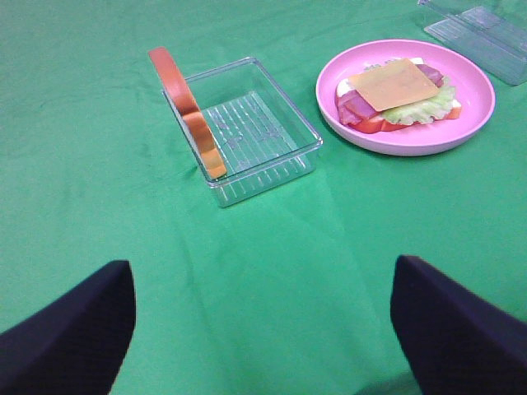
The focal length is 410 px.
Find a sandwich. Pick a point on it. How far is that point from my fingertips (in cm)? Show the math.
Where the fingertips would meet: pixel (261, 286), depth ≈ 12.1 cm
Sandwich: pixel (401, 94), depth ≈ 49.0 cm
Forward = object depth - fingertip depth = 49.0 - 12.1 = 36.9 cm
Right of the fingertips ≈ 16.8 cm
Down from the fingertips ≈ -13.4 cm
Total distance = sqrt(forward^2 + right^2 + down^2) = sqrt(36.9^2 + 16.8^2 + (-13.4)^2) = 42.7 cm
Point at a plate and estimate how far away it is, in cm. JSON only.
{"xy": [416, 140], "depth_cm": 48.3}
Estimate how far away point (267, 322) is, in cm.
36.0
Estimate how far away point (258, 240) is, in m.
0.416
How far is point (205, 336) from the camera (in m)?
0.357
